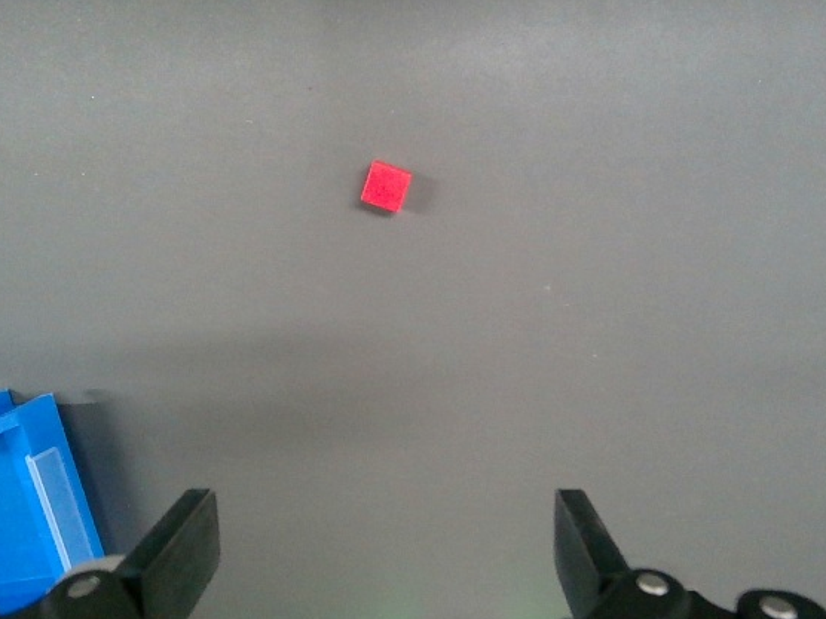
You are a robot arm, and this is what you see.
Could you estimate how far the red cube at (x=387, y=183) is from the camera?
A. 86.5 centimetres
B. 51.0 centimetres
B
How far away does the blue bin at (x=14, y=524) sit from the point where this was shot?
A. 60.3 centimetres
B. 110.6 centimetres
A
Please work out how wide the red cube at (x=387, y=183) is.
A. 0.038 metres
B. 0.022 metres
A
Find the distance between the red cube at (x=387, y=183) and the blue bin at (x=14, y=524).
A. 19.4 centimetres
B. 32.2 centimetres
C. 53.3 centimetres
C
